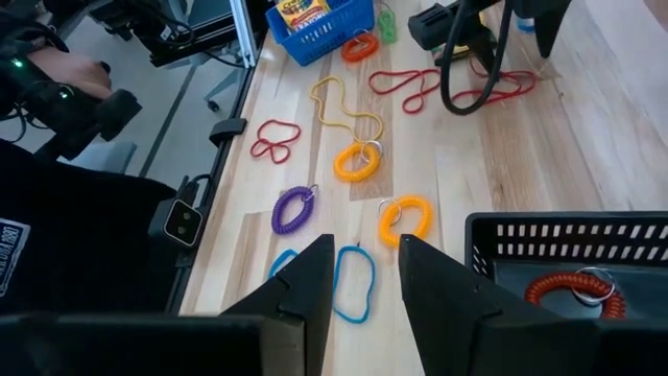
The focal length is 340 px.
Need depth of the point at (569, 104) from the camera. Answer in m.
Around 0.316 m.
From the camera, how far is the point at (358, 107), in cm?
Around 42.4 cm.
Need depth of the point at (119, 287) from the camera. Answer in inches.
Around 16.2 in.
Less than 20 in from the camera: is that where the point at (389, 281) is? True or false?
True.
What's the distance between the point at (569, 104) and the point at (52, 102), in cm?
Around 47.9 cm.
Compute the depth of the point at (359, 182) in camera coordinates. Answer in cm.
Around 36.0 cm.
